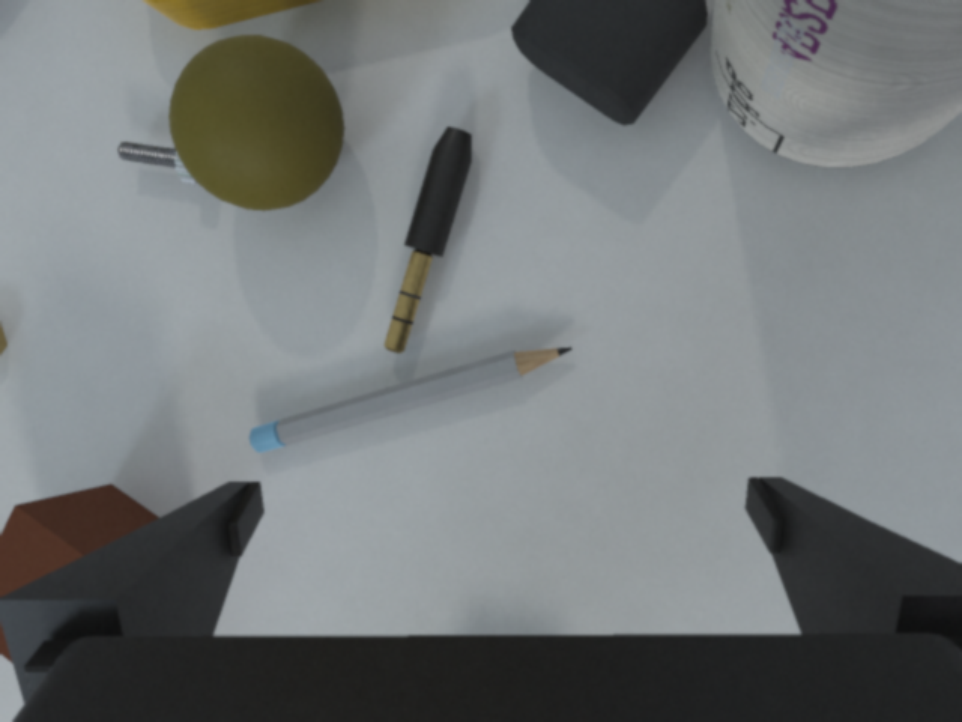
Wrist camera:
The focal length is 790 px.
how far do the fingers have to go forward to get to the bolt at x=155, y=158
(Unit: inches)
4.2 inches

which direction should the robot hand go, and how much, to face the ball at x=256, y=122 straight on
(Unit: inches)
left by 2.4 inches and up by 2.7 inches

What's the remaining forward stroke to the pencil at x=400, y=397? (Unit: inches)
2.7 inches

how far is the spot at x=840, y=269 off the gripper line vertically in the hand cam
(Unit: inches)
up by 1.2 inches

Measure how far the plug at x=430, y=226 is from the gripper's fingertips. (Unit: inches)
3.6 inches

